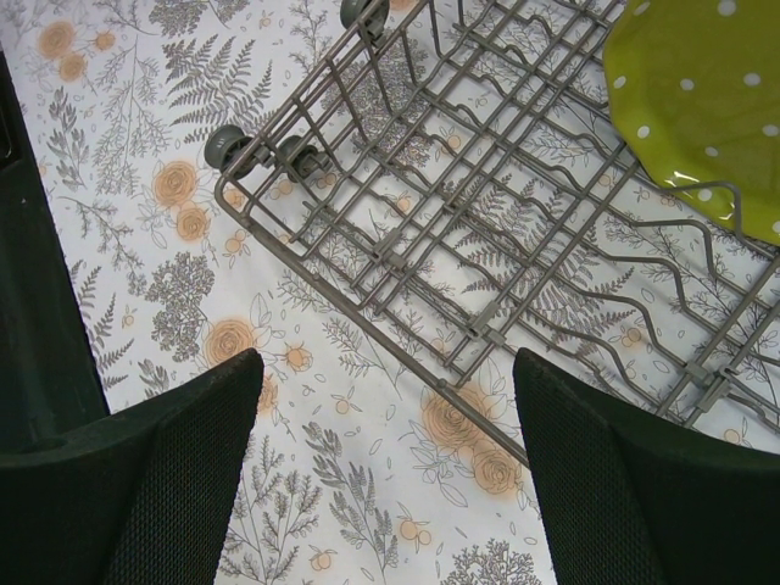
The distance from the fingertips to the yellow-green dotted plate at (691, 66) is 22.9 centimeters.
Along the gripper's pointing direction, the dish rack at (445, 188) lies ahead of the fingertips by 20.0 centimeters.
Centering the tool tip on the dish rack at (445, 188) calls for a sideways translation of 4.0 centimeters to the right.
